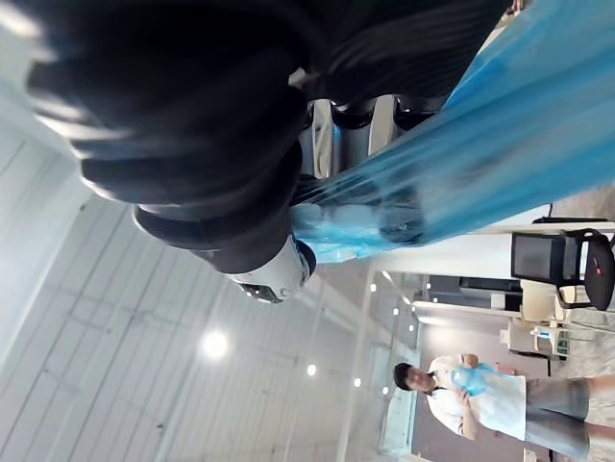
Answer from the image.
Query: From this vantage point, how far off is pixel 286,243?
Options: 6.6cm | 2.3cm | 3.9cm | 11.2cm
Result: 11.2cm
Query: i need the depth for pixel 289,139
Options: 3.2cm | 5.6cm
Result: 5.6cm
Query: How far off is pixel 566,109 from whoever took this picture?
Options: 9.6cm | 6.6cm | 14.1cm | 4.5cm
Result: 6.6cm
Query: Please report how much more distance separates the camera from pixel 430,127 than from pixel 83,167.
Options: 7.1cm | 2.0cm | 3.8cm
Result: 2.0cm
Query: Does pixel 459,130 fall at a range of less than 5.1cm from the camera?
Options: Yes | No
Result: No
